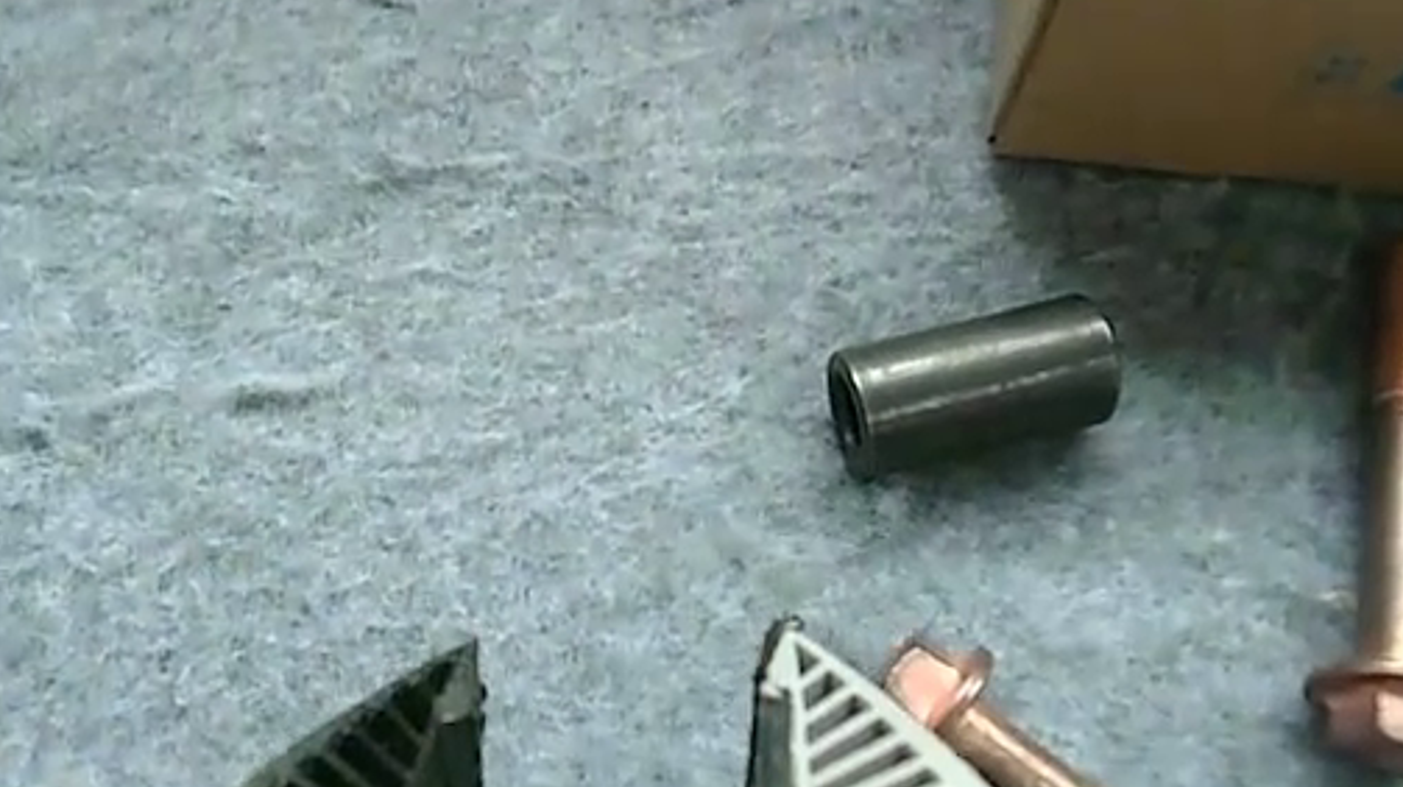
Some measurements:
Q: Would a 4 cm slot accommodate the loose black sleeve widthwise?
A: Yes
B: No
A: A
